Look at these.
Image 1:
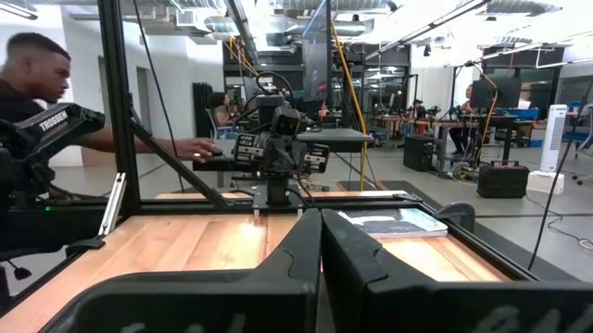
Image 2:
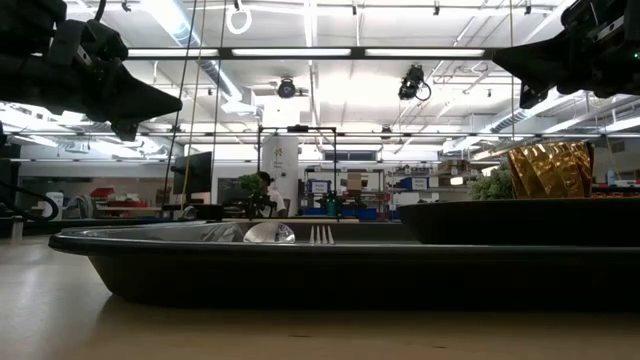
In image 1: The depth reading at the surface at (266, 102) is 0.62 meters.
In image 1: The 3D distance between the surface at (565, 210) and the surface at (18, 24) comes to 7.53 meters.
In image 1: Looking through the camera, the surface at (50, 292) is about 0.43 meters away.
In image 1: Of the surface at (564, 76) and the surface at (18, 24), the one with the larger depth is the surface at (564, 76).
